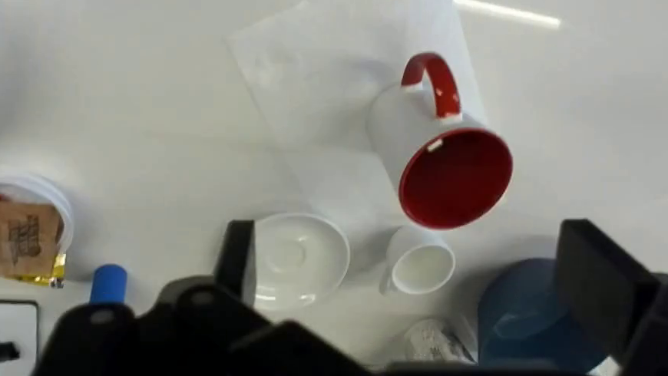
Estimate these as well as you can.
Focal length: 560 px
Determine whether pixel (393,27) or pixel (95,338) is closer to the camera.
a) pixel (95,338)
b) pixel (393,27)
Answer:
a
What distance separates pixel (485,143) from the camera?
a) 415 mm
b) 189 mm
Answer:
a
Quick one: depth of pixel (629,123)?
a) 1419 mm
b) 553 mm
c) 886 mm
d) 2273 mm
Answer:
b
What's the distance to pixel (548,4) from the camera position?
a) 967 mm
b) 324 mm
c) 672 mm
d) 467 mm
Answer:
d
